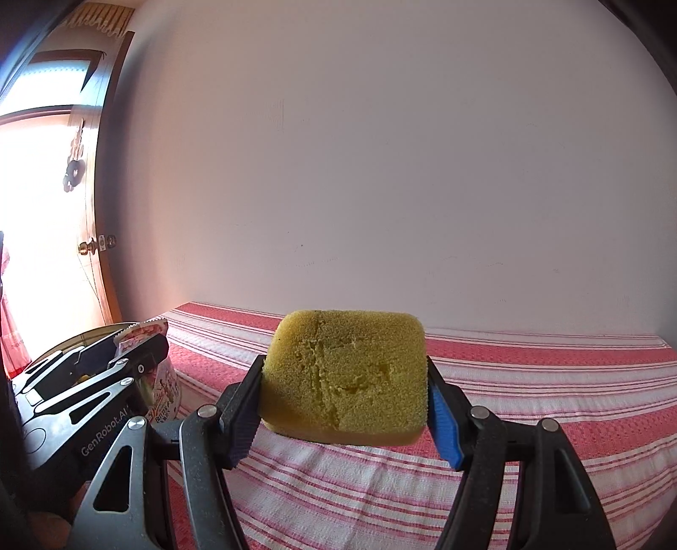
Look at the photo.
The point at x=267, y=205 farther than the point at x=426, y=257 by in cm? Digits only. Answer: 8.0
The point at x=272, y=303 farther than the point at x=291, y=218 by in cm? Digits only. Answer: 7.1
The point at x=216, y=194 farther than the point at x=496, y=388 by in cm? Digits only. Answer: 25.7
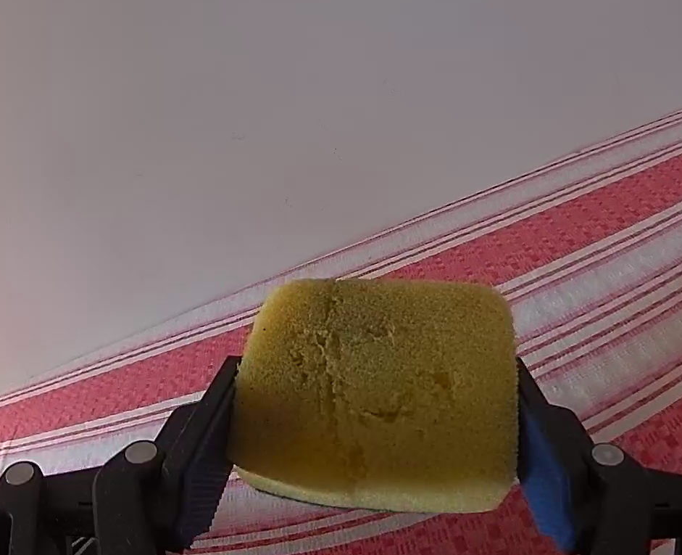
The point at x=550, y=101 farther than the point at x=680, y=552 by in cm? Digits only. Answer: 22.5
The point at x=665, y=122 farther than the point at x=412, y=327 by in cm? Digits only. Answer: 18.2
